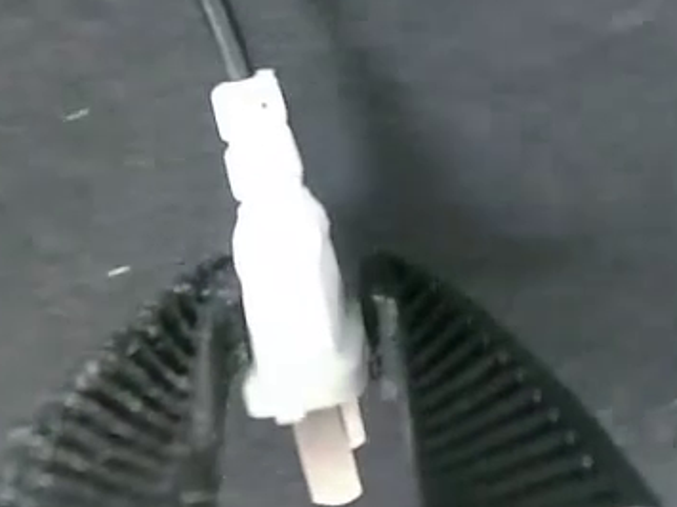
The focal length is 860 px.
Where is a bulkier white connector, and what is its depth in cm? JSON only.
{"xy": [306, 378], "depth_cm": 11.7}
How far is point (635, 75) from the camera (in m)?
0.12
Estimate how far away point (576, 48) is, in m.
0.12
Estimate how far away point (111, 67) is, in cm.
12.3
